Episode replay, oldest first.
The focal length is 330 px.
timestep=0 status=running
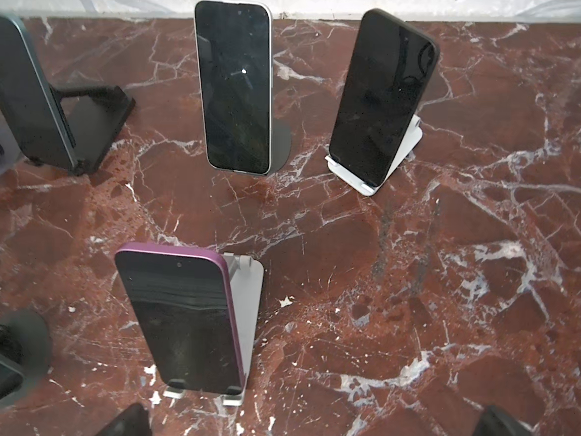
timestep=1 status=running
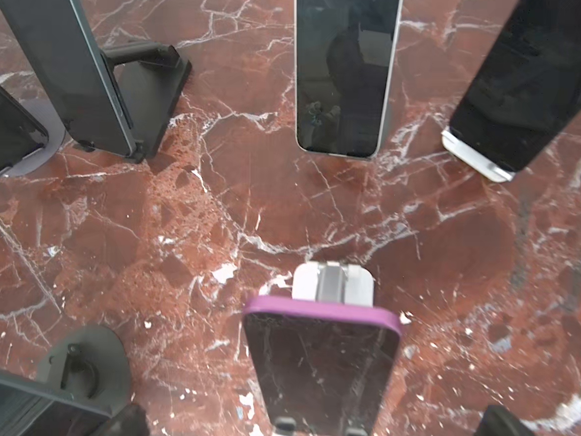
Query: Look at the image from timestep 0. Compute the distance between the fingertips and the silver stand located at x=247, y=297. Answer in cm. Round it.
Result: Around 24 cm
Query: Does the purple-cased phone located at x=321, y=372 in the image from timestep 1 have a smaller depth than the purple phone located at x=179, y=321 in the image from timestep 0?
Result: Yes
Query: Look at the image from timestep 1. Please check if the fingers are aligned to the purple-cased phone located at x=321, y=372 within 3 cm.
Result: No
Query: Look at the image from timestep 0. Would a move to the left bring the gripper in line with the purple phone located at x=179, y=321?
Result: Yes
